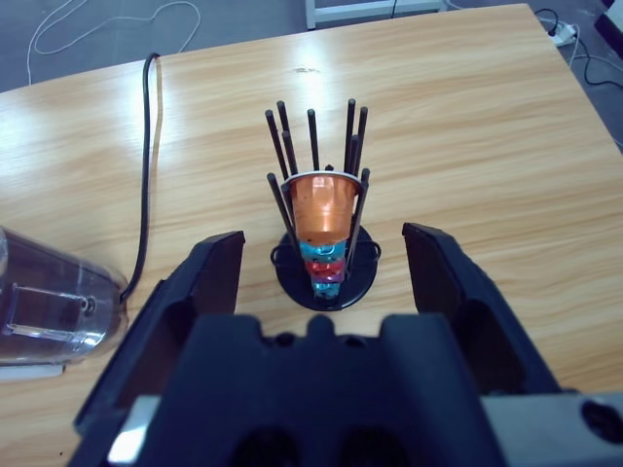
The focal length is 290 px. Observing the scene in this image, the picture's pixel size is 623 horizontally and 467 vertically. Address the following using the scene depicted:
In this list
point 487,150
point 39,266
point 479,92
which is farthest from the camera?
point 479,92

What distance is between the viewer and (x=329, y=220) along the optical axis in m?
0.119

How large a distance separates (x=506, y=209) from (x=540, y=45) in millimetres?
294

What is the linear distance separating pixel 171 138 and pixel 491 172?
405mm

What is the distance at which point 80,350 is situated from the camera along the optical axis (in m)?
0.262

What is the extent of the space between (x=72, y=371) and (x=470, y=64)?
0.616m

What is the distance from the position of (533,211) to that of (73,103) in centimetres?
62.3

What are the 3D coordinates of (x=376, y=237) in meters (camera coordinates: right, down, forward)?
(0.064, -0.010, 0.327)

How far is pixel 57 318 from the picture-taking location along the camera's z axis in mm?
225

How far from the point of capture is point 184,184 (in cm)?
35.4

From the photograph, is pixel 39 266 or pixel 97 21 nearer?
pixel 39 266

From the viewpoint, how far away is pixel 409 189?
346 mm

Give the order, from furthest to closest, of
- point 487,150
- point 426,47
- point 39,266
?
point 426,47, point 487,150, point 39,266

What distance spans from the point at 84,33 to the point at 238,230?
2050 millimetres

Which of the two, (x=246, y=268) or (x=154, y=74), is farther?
(x=154, y=74)

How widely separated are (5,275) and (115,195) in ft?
0.645

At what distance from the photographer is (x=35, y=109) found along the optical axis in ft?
1.315

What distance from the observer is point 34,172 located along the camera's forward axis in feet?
1.201

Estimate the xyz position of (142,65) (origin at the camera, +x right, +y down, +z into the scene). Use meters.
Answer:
(-0.261, -0.267, 0.420)

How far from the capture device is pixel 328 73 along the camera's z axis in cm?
40.7

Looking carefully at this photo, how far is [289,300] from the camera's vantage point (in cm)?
30.7

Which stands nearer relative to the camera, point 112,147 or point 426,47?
point 112,147

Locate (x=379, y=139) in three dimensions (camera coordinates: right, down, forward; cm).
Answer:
(7.6, -13.7, 37.0)
